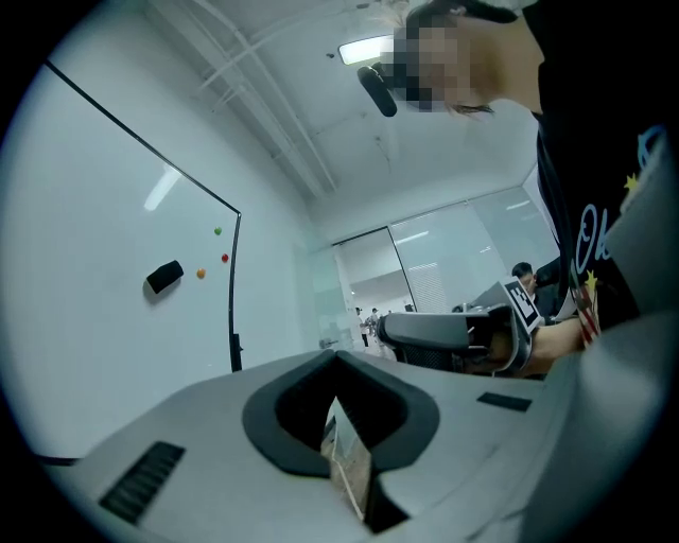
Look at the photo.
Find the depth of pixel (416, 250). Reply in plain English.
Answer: Approximately 2.02 m.
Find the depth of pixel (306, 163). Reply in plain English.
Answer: Approximately 2.04 m.
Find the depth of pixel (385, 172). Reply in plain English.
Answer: Approximately 2.47 m.
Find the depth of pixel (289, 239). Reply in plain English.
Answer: Approximately 1.84 m.
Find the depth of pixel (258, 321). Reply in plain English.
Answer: Approximately 1.04 m.
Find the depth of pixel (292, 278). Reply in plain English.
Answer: Approximately 1.67 m.
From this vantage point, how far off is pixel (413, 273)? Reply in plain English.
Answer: Depth: 1.96 m.
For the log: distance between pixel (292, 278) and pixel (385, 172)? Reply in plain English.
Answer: Estimated: 2.36 m.
